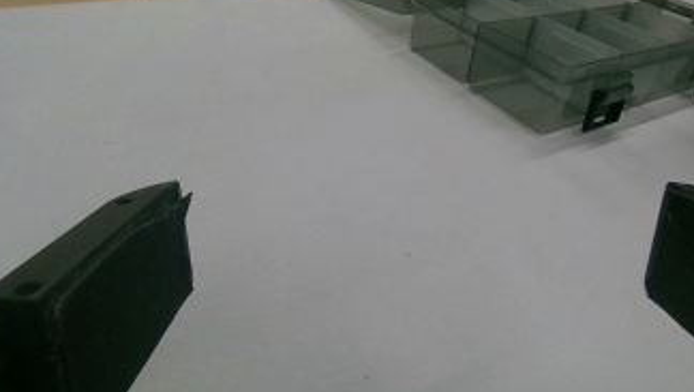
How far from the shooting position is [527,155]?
236 millimetres

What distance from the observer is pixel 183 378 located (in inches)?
5.42

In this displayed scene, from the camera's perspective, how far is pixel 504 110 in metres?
0.264

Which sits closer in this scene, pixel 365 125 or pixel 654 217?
pixel 654 217

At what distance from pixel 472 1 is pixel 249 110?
0.592ft

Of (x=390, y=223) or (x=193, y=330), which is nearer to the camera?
(x=193, y=330)

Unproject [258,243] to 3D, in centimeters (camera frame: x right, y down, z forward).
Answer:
(-3.4, 1.8, 17.9)

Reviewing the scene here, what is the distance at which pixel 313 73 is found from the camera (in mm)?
289

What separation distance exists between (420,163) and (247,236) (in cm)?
9.1

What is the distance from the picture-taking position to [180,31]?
0.325m

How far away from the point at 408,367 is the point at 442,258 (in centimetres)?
4.9

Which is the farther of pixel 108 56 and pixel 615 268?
pixel 108 56

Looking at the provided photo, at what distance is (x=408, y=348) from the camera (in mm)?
149

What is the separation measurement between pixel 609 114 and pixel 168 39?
278 mm

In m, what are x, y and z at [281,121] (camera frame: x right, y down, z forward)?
(-0.034, -0.039, 0.245)

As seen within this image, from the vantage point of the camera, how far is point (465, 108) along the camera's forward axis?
0.268m

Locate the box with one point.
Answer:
(581, 52)

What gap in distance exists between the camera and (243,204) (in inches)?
7.69
